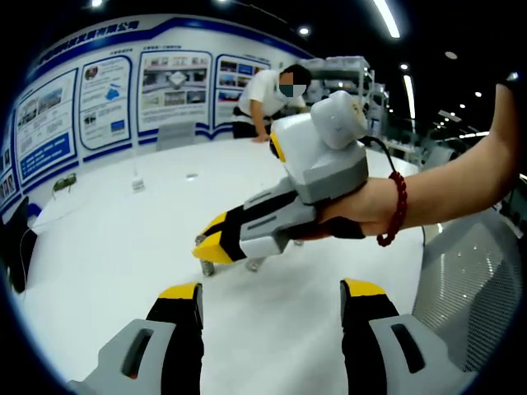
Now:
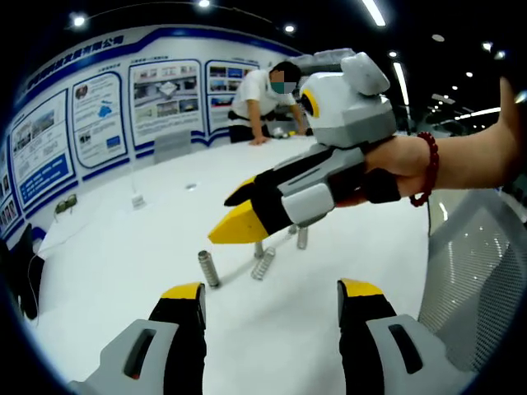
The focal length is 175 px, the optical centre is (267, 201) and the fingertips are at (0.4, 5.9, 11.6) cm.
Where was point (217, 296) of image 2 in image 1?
[212, 284]
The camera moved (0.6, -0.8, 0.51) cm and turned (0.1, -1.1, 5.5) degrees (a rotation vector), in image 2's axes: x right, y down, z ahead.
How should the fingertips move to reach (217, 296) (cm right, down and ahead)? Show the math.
Same point in image 1: (212, 284)
Lens distortion: too large to triangulate
Estimated depth ≈ 18.5 cm
Right of the camera ≈ -6.1 cm
Down from the camera ≈ 11.6 cm
From the fingertips = (right, down, depth) - fingertips = (-6.1, 11.6, 18.5) - (0.4, 5.9, 11.6) = (-6.5, 5.7, 6.9) cm
Is that point where the fingertips would close? no
